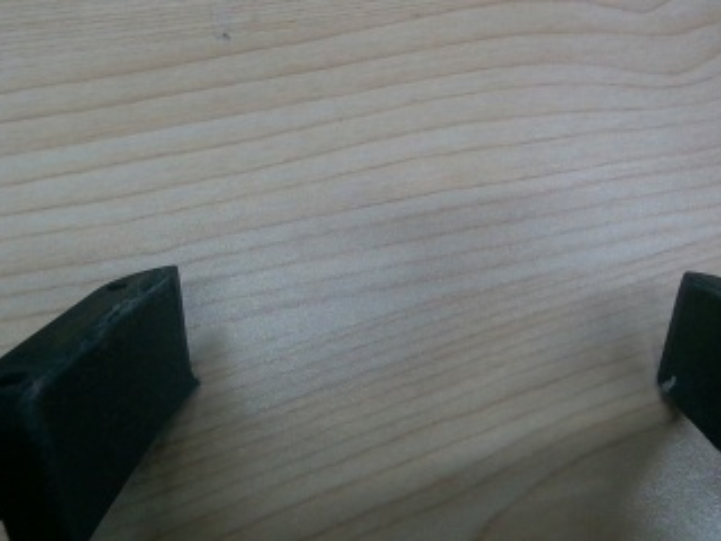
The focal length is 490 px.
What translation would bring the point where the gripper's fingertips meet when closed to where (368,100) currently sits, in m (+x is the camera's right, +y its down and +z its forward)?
(-0.012, -0.051, 0.013)

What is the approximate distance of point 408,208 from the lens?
112 millimetres

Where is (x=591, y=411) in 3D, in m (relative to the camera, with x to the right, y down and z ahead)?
(0.044, 0.027, 0.092)

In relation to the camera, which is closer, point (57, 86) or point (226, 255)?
point (226, 255)

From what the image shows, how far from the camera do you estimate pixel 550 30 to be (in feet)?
0.444

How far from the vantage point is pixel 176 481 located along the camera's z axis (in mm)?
90

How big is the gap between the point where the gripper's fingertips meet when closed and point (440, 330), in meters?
0.014

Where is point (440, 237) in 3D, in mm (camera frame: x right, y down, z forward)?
(18, -7, 109)

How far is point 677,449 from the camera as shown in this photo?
8.9 centimetres

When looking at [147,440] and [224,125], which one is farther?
[224,125]

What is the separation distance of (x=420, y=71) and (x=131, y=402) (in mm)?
105

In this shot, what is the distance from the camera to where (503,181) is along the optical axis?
11.4cm

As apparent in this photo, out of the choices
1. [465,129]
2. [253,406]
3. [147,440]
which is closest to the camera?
[147,440]

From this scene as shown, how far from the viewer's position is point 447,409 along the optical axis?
0.306 ft

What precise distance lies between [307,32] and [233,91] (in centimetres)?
2.8

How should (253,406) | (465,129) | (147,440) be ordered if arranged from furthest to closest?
1. (465,129)
2. (253,406)
3. (147,440)

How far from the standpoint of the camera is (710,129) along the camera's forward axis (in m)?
0.120

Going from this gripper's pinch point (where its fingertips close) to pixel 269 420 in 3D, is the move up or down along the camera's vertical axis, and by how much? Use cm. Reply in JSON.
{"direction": "down", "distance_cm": 2.1}

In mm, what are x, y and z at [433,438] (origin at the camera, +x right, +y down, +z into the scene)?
(14, 31, 91)

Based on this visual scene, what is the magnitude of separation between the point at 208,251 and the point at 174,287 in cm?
2.8

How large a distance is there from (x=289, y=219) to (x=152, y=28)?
7.6 cm

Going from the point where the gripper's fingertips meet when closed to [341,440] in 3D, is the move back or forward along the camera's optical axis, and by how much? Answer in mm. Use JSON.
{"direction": "back", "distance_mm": 22}

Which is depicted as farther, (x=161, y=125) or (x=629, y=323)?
(x=161, y=125)

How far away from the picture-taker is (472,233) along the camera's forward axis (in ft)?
0.357

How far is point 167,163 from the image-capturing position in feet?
0.391

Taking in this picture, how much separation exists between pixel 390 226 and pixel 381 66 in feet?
0.162

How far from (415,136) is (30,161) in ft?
0.307
